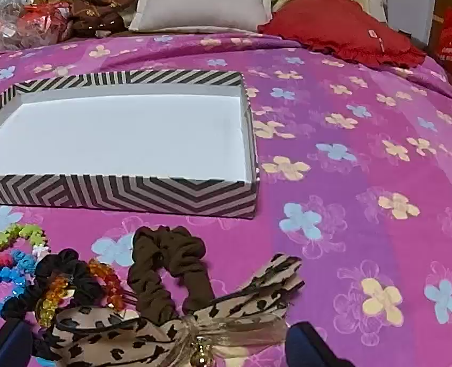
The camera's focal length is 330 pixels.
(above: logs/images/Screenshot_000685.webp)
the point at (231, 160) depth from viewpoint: 30.4 cm.
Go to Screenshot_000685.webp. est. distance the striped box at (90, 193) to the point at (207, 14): 77.2 cm.
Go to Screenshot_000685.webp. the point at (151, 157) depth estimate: 30.3 cm.
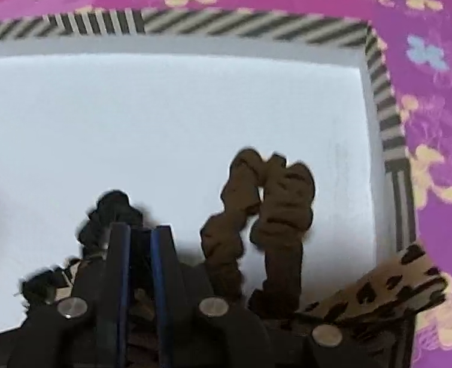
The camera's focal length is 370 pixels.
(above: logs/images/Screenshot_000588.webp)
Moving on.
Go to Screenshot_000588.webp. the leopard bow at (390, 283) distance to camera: 11.0 cm.
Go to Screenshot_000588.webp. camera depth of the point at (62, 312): 7.3 cm.
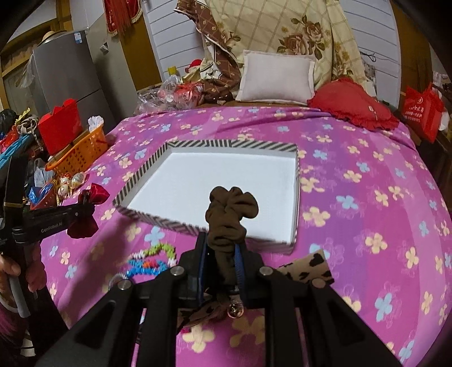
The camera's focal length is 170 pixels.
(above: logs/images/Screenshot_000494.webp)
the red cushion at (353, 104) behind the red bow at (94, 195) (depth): 20.5 cm.
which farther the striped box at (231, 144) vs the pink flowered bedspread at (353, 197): The striped box.
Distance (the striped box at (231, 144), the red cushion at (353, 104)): 51.3 cm.
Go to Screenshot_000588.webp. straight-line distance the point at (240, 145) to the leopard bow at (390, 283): 10.6 cm.
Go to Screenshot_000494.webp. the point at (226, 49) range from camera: 69.3 cm.
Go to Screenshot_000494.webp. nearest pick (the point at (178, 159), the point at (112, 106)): The point at (178, 159).
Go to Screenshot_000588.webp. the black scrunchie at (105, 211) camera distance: 15.6 cm.
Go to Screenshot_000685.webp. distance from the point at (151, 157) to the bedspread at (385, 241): 21.9 cm.
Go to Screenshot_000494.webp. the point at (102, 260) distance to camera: 24.1 cm.
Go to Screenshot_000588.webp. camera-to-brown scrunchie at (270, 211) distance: 14.1 cm.
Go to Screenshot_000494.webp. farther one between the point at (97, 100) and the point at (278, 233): The point at (97, 100).
